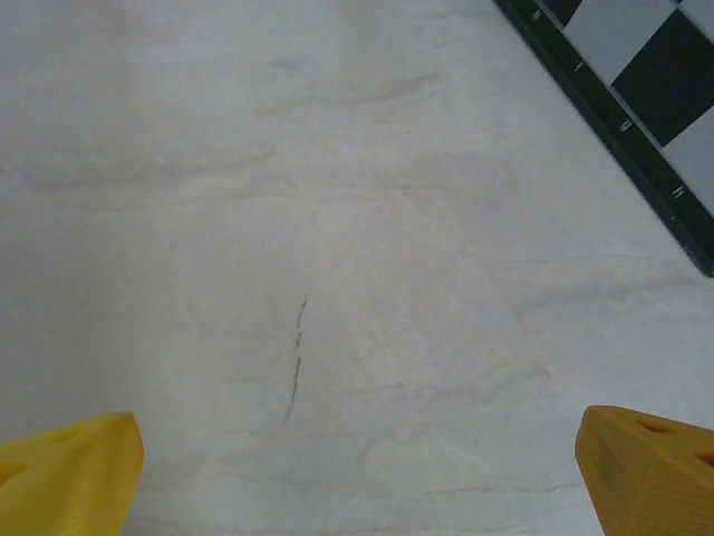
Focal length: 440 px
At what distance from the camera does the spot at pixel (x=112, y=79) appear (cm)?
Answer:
18.9 centimeters.
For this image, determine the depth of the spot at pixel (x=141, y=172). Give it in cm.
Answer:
Maybe 17.2 centimeters.
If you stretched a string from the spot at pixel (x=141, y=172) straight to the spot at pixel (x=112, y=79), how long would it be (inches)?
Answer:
That's roughly 2.0 inches.
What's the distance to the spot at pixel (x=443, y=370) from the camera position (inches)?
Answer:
Maybe 6.2 inches.
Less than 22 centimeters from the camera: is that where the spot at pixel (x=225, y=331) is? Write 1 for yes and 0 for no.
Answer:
1
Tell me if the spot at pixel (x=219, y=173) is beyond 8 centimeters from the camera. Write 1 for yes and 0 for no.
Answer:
1
